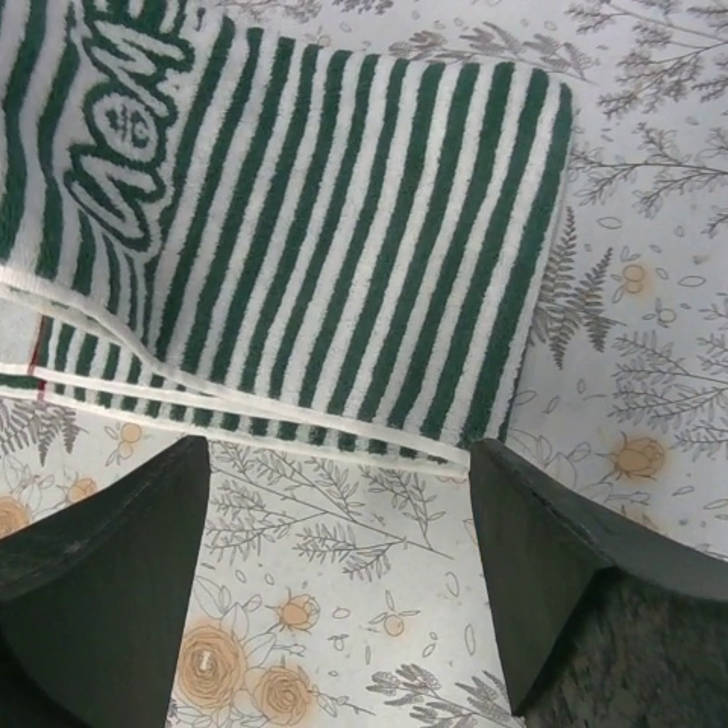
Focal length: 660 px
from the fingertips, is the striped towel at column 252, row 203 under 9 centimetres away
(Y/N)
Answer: N
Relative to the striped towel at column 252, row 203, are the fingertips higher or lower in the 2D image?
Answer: lower
